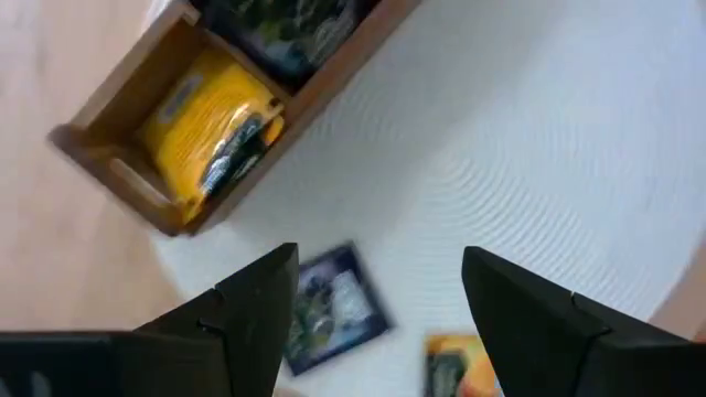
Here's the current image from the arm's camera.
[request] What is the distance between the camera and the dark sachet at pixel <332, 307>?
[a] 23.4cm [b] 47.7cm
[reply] a
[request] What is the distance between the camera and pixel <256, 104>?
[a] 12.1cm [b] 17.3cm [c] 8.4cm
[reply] b
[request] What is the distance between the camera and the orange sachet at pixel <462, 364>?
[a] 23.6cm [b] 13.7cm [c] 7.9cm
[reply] a
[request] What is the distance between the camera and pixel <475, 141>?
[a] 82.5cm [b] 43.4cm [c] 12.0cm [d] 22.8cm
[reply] d
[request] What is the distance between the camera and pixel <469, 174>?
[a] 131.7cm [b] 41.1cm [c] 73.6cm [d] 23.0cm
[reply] d
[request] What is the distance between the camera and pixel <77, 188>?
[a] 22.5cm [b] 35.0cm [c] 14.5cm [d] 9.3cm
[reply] a
